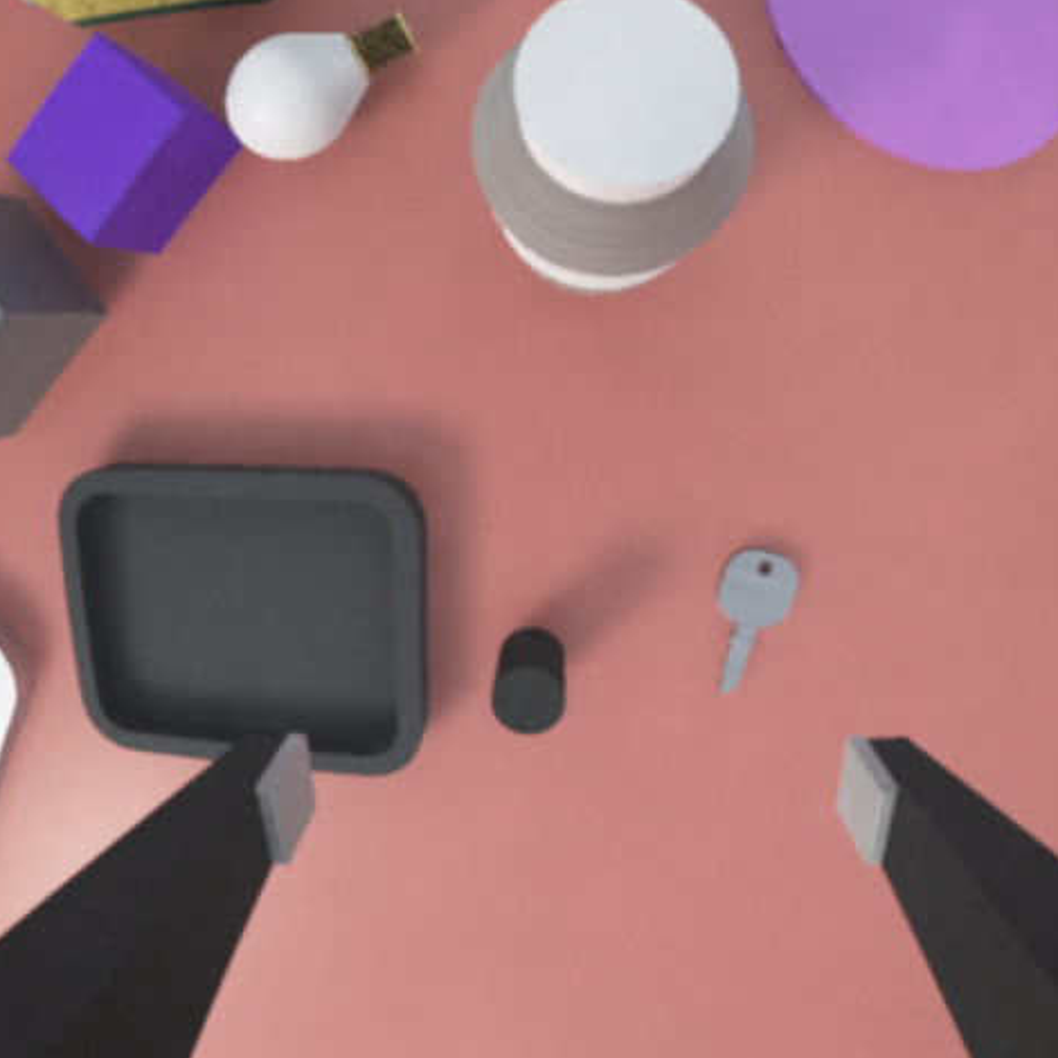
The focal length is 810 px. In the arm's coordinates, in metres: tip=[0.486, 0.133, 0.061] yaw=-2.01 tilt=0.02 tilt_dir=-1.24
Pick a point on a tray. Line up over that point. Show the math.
Tray: at (250, 608)
Going straight down, the gripper lands at: (569, 555)
Gap right in the picture: about -0.089 m
Gap up in the picture: about -0.015 m
Picture right, in the arm's axes = (cos(yaw), sin(yaw)) = (cos(-2.01), sin(-2.01)) = (-0.425, -0.905)
Picture up, in the arm's axes = (-sin(yaw), cos(yaw)) = (0.905, -0.425)
Move = gap right * picture right + gap up * picture up = -0.089 * (-0.425, -0.905) + (-0.015) * (0.905, -0.425) = (0.024, 0.087) m
Target = tip + move = (0.486, 0.133) + (0.024, 0.087) = (0.510, 0.220) m
Distance to move = sqrt(0.024^2 + 0.087^2) = 0.090 m
Lined up before moving (within 0.02 m)? 0.090 >= 0.02, so no
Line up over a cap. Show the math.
Cap: at (530, 680)
Going straight down, the gripper lands at: (569, 555)
Gap right in the picture: about -0.010 m
Gap up in the picture: about -0.023 m
Picture right, in the arm's axes = (cos(yaw), sin(yaw)) = (cos(-2.01), sin(-2.01)) = (-0.425, -0.905)
Picture up, in the arm's axes = (-sin(yaw), cos(yaw)) = (0.905, -0.425)
Move = gap right * picture right + gap up * picture up = -0.010 * (-0.425, -0.905) + (-0.023) * (0.905, -0.425) = (-0.017, 0.019) m
Target = tip + move = (0.486, 0.133) + (-0.017, 0.019) = (0.469, 0.152) m
Distance to move = sqrt((-0.017)^2 + 0.019^2) = 0.025 m
Lined up before moving (within 0.02 m)? 0.025 >= 0.02, so no
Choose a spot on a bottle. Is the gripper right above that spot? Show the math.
Bottle: at (613, 138)
Going straight down, the gripper lands at: (569, 555)
Gap right in the picture: about 0.003 m
Gap up in the picture: about 0.083 m
Picture right, in the arm's axes = (cos(yaw), sin(yaw)) = (cos(-2.01), sin(-2.01)) = (-0.425, -0.905)
Picture up, in the arm's axes = (-sin(yaw), cos(yaw)) = (0.905, -0.425)
Move = gap right * picture right + gap up * picture up = 0.003 * (-0.425, -0.905) + 0.083 * (0.905, -0.425) = (0.074, -0.038) m
Target = tip + move = (0.486, 0.133) + (0.074, -0.038) = (0.560, 0.095) m
Distance to move = sqrt(0.074^2 + (-0.038)^2) = 0.083 m
Lined up (within 0.02 m)? 0.083 >= 0.02, so no
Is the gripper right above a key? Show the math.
Key: at (750, 602)
Going straight down, the gripper lands at: (569, 555)
Gap right in the picture: about 0.048 m
Gap up in the picture: about -0.012 m
Picture right, in the arm's axes = (cos(yaw), sin(yaw)) = (cos(-2.01), sin(-2.01)) = (-0.425, -0.905)
Picture up, in the arm's axes = (-sin(yaw), cos(yaw)) = (0.905, -0.425)
Move = gap right * picture right + gap up * picture up = 0.048 * (-0.425, -0.905) + (-0.012) * (0.905, -0.425) = (-0.031, -0.038) m
Target = tip + move = (0.486, 0.133) + (-0.031, -0.038) = (0.455, 0.095) m
Distance to move = sqrt((-0.031)^2 + (-0.038)^2) = 0.049 m
Lined up (within 0.02 m)? 0.049 >= 0.02, so no
